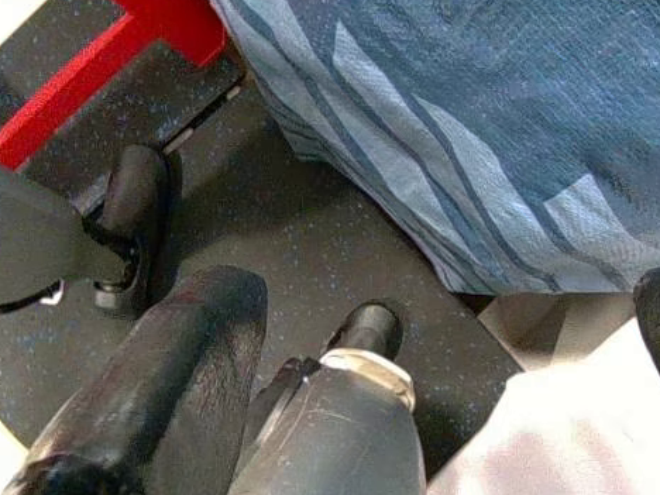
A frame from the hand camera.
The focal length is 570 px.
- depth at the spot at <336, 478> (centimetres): 15.2
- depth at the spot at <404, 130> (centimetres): 32.8
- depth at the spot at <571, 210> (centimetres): 26.3
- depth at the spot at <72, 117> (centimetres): 69.6
